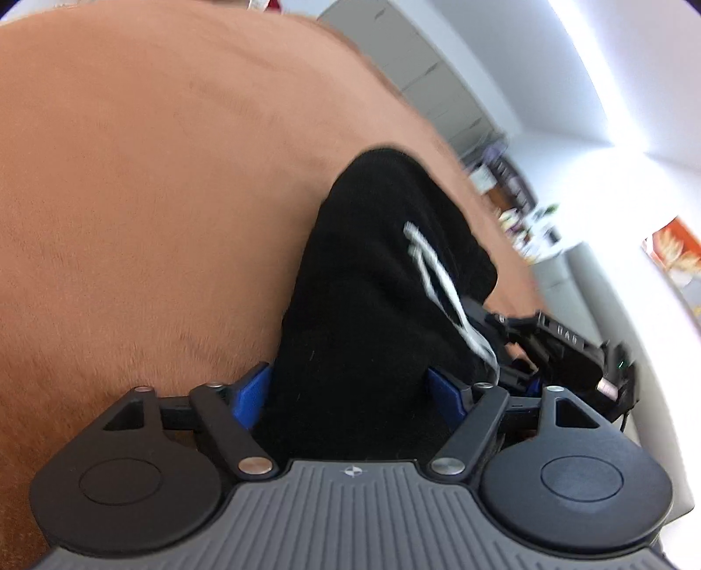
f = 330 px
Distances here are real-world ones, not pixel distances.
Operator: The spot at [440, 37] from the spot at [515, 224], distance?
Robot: about 7.3 feet
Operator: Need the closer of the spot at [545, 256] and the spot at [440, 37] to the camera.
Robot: the spot at [545, 256]
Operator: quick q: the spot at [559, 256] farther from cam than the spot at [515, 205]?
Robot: nope
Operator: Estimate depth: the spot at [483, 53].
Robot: about 8.7 feet
